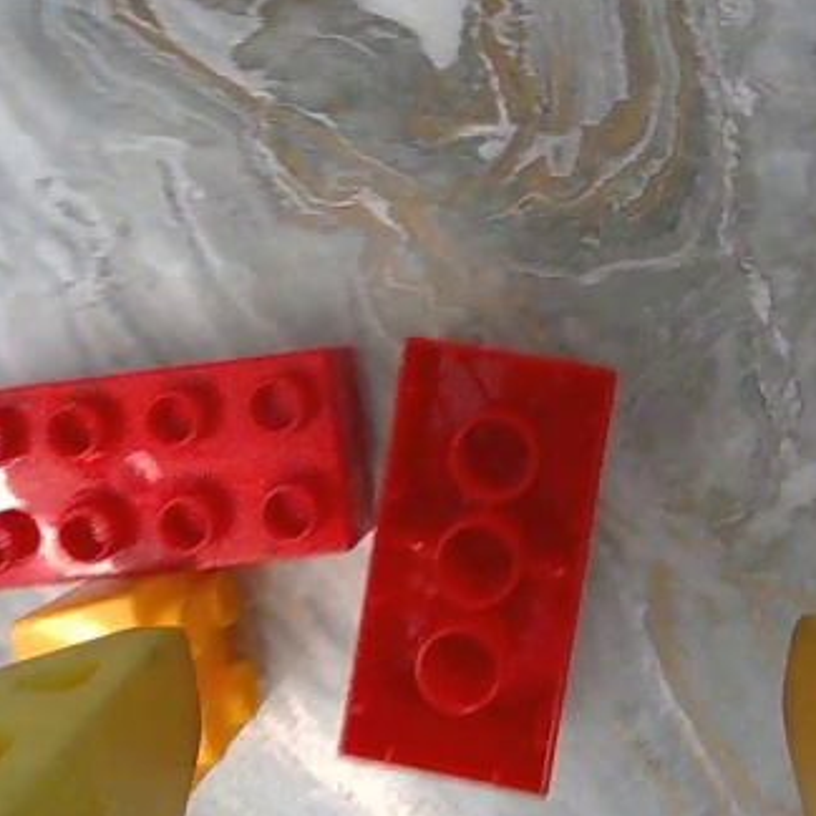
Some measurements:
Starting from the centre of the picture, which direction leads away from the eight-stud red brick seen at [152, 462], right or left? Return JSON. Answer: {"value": "right"}
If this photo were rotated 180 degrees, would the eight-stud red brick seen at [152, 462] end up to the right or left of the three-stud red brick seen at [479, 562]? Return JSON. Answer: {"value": "right"}
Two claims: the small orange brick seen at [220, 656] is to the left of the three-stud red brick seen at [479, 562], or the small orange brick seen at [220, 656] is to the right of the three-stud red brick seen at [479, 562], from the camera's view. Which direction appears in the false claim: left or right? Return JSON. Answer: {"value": "right"}
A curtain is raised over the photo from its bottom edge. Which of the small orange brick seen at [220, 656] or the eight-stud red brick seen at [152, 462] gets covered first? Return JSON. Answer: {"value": "the small orange brick"}
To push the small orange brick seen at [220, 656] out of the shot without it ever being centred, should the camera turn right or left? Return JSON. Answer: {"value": "right"}
